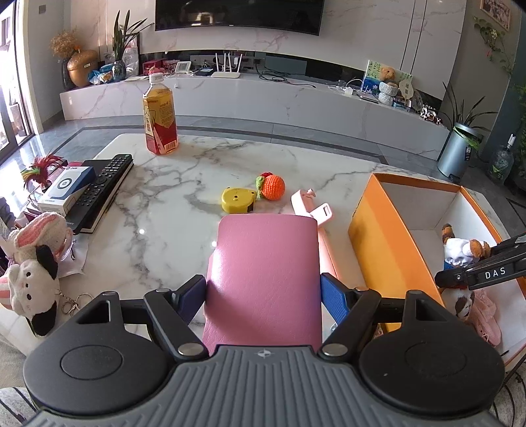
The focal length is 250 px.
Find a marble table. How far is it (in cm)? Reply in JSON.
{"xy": [164, 210], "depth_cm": 37.9}
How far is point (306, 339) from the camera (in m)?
0.113
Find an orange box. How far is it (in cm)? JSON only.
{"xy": [384, 242], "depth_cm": 27.3}
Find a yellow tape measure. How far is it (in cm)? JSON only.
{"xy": [237, 198], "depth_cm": 38.6}
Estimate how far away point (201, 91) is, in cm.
151.6
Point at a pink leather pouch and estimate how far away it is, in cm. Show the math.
Location: (263, 279)
Edges: (206, 284), (320, 281)
Span in pixels = sqrt((320 - 206)^2 + (284 - 281)^2) = 114 px
True span ≈ 6.4 cm
Depth = focal length * true span / span in pixels = 250 * 6.4 / 114 = 14.0 cm
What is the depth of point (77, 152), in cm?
125.3
